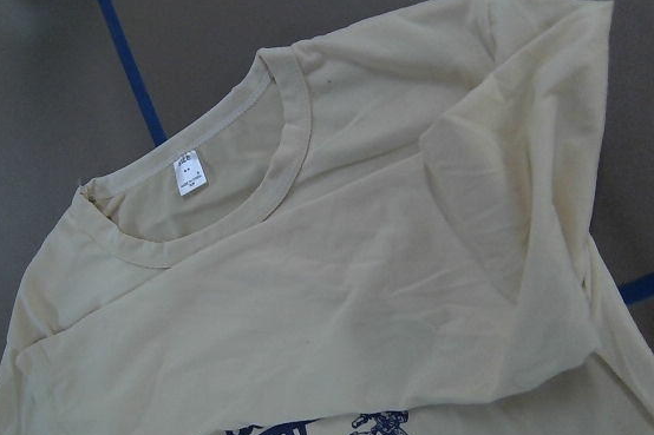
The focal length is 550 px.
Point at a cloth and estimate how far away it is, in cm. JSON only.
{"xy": [374, 317], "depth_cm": 30.8}
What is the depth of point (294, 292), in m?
0.328
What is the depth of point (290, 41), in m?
0.331
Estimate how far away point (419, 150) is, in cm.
29.9
